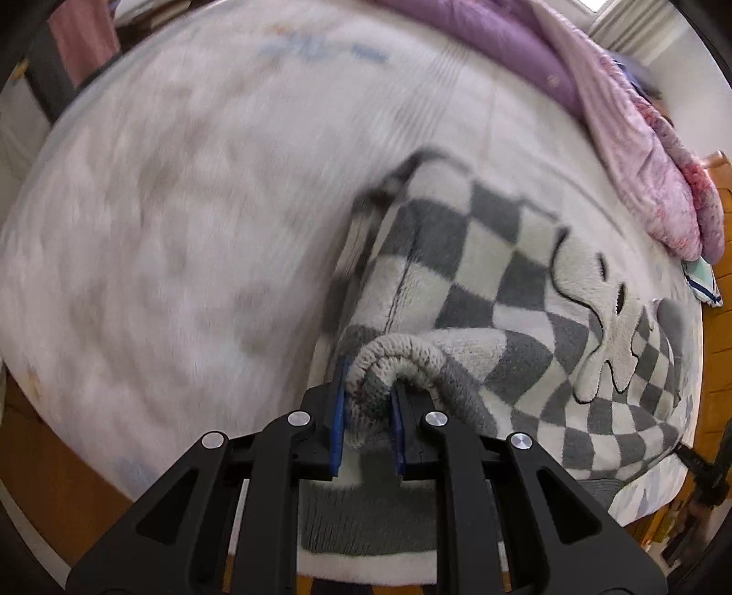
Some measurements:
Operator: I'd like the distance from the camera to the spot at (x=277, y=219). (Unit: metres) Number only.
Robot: 0.216
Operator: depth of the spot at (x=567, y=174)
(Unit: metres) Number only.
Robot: 0.362
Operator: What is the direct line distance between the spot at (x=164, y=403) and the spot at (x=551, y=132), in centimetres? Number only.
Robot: 69.1
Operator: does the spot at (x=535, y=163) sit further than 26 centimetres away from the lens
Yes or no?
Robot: Yes.
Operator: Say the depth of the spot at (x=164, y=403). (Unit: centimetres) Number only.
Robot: 16.0
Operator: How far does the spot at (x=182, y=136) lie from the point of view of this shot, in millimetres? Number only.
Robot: 201
